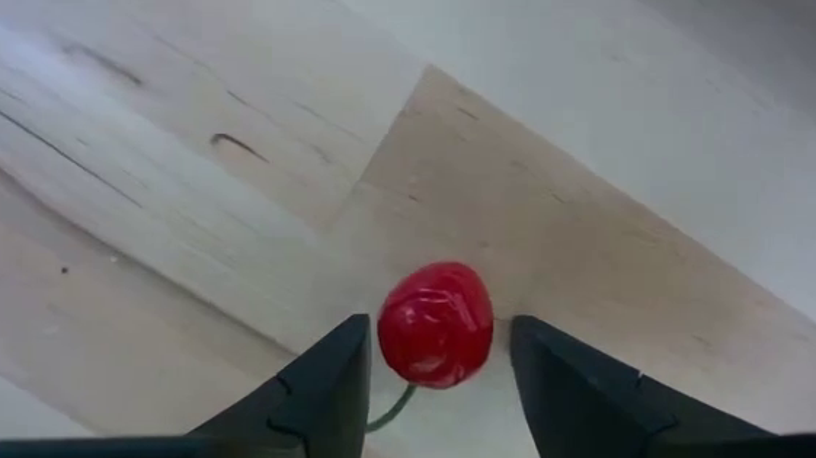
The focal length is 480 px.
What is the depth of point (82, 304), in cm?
12.1
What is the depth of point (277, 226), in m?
0.110
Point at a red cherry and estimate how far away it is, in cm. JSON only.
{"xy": [435, 327], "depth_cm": 9.1}
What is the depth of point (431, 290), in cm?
9.3
